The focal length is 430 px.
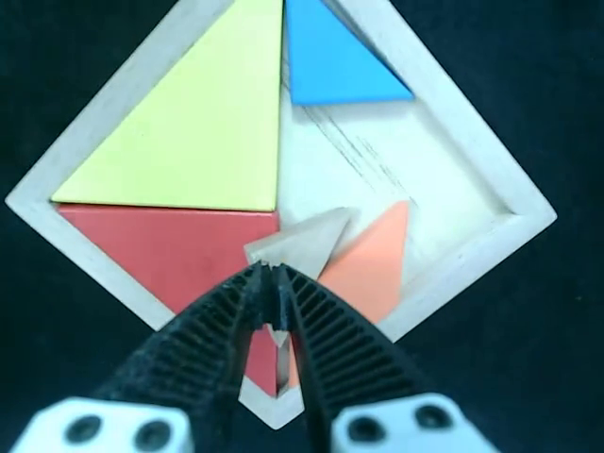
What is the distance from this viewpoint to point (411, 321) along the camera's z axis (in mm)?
152

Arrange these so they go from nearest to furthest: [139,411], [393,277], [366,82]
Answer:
[139,411] → [366,82] → [393,277]

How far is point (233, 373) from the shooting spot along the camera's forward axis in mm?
94

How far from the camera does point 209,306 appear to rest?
10.8 cm

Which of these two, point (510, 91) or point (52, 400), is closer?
point (510, 91)

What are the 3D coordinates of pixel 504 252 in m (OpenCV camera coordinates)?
(0.070, 0.011, 0.144)

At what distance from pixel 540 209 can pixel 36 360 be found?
182 millimetres

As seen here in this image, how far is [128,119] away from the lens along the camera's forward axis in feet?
0.43

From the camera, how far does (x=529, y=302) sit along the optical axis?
6.00 inches

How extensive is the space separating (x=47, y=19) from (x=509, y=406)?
206mm

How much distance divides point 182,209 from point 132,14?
0.196 ft

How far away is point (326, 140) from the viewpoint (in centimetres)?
13.5

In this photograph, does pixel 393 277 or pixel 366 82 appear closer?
pixel 366 82

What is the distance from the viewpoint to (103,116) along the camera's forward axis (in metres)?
0.13

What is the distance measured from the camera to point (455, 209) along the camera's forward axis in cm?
14.1

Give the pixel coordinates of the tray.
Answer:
[491,166]

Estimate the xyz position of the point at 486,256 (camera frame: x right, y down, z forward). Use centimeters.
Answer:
(6.4, 1.2, 14.5)

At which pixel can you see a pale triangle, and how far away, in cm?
[299, 238], 13.5 cm
